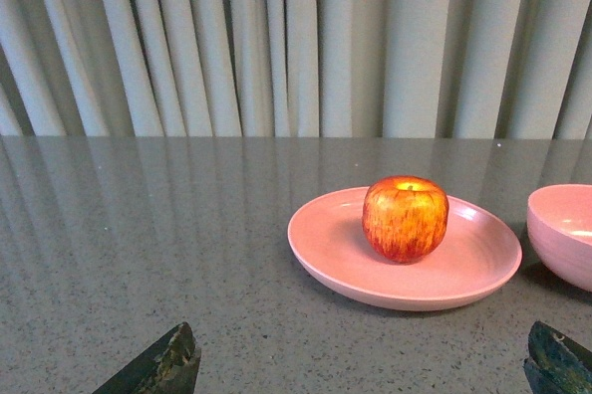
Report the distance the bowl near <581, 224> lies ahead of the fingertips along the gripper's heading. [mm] approx. 245 mm
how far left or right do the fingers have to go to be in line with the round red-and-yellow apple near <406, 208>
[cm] 5.6 cm to the right
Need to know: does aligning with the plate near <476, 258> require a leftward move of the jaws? no
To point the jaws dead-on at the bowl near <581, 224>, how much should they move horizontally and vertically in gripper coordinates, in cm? 23.3 cm to the right / 9.6 cm down
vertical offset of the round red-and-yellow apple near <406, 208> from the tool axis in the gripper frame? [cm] 5.4 cm down
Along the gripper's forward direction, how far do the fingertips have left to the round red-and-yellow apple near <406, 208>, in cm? approx. 18.9 cm
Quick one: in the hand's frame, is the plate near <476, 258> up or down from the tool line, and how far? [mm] 106 mm down
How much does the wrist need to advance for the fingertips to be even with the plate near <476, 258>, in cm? approx. 20.4 cm
